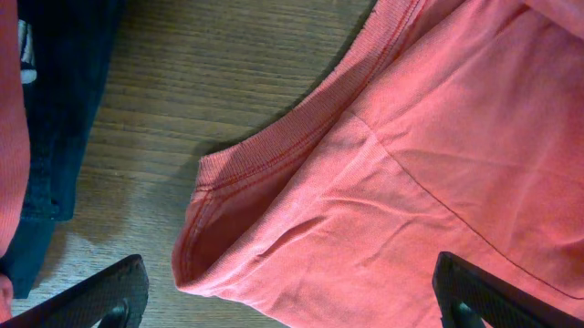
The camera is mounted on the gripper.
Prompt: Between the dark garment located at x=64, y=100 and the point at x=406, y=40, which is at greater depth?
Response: the point at x=406, y=40

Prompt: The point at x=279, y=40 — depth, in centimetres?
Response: 14.5cm

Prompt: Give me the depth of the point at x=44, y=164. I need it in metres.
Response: 0.118m

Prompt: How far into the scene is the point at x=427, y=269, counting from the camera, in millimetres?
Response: 178mm

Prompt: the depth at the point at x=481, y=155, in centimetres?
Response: 16.8cm

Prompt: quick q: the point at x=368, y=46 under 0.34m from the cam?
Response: yep

